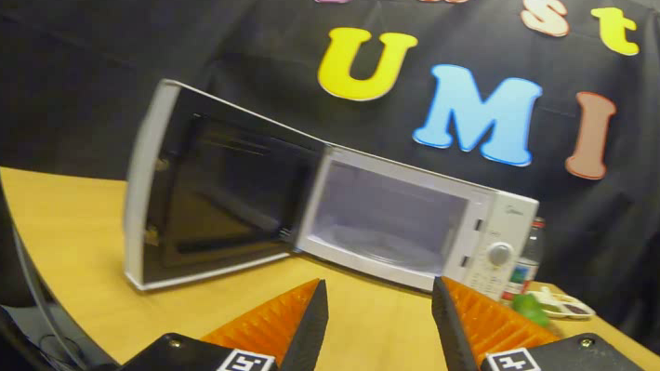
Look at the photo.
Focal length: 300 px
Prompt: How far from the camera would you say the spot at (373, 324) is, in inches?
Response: Approximately 14.1 inches.

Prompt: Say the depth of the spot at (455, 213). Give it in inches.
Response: It's about 19.3 inches away.

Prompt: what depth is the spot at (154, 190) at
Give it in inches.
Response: I'd say 10.7 inches.

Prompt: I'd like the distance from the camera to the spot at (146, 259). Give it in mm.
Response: It's about 285 millimeters away.

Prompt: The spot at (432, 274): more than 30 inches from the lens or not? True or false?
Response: false

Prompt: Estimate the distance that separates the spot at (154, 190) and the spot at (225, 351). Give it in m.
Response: Roughly 0.249 meters in a straight line.

